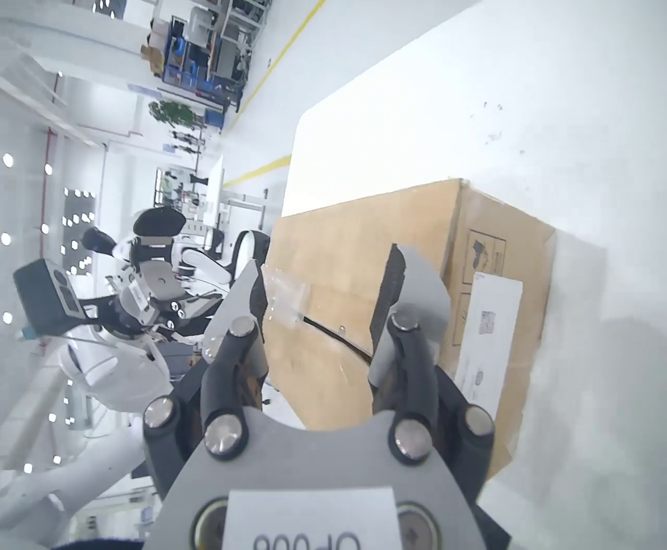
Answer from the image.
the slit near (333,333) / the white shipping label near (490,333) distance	12.5 cm
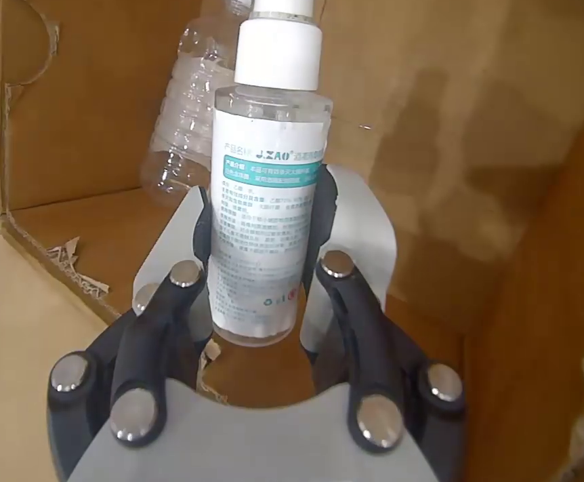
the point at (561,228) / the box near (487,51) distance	10.9 cm
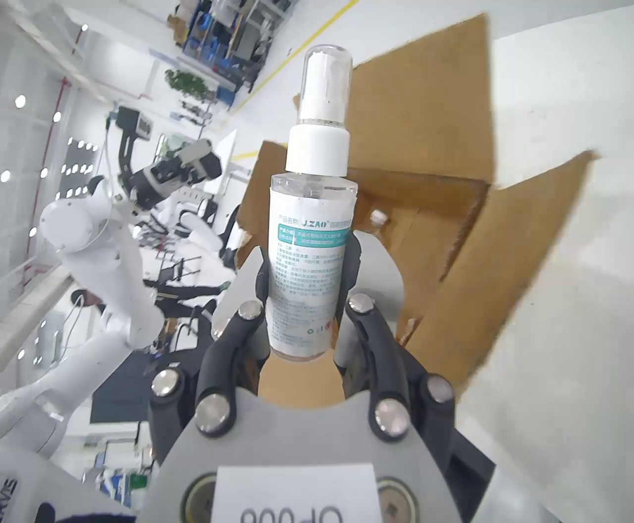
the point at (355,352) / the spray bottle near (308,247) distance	4.7 cm
